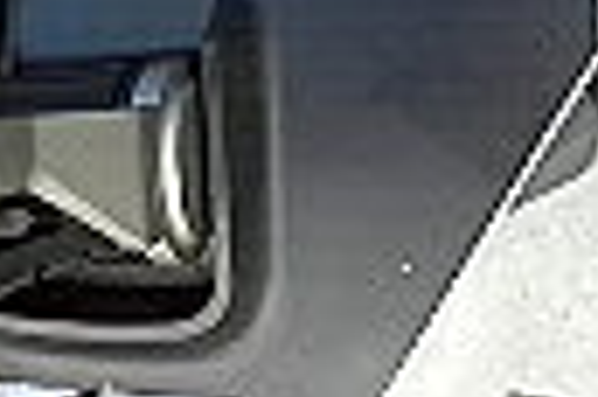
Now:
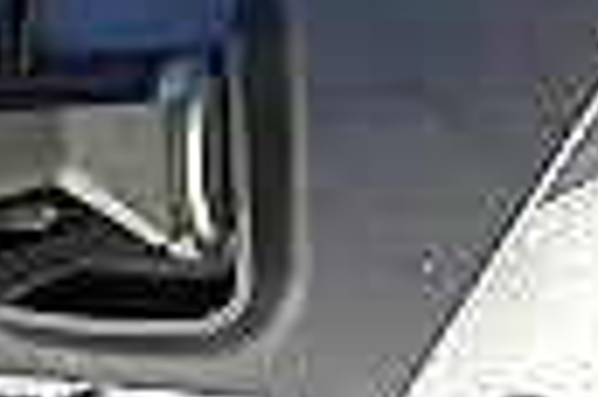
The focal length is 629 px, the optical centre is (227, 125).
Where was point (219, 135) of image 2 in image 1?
[197, 141]
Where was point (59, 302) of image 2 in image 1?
[35, 310]
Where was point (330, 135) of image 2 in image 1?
[307, 140]
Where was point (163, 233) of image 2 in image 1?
[141, 240]
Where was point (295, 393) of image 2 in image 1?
[275, 396]
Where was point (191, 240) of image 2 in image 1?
[169, 246]
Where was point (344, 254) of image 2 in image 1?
[322, 258]
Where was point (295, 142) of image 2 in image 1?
[272, 148]
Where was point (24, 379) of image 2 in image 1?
[4, 386]
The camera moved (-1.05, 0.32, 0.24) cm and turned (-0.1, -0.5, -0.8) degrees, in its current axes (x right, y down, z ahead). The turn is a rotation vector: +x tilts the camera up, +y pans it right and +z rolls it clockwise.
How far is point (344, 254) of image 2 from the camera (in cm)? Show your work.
Same point in image 1: (322, 258)
Lens distortion: small
Corrected for the turn = (322, 258) rotated by (0.1, 0.5, 0.8) degrees = (326, 258)
Disparity in x = 326 - 344 = -18 px
Pixels from centre = 326 - 227 = 99 px
Depth = (focal length * move right - pixels from centre * move ahead) / disparity = (629 * (-1.05) - 99 * 0.24) / (-18) = (-660.45 - 23.76) / (-18) = -684.21 / (-18) = 38.0 cm
